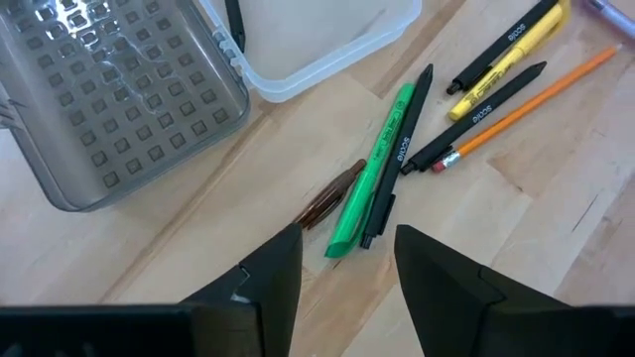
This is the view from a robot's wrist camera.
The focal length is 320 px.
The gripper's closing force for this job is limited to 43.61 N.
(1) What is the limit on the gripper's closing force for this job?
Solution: The gripper's closing force is limited to 43.61 N.
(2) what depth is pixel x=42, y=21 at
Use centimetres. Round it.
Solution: The depth is 24 cm.
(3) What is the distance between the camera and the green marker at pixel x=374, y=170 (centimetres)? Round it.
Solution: The depth is 23 cm.
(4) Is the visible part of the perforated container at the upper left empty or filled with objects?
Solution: The visible part of the container is empty.
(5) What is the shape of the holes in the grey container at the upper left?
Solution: Small squares
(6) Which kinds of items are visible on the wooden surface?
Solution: Pens, a green marker, a yellow highlighter, an orange pencil, a brown object and plastic containers
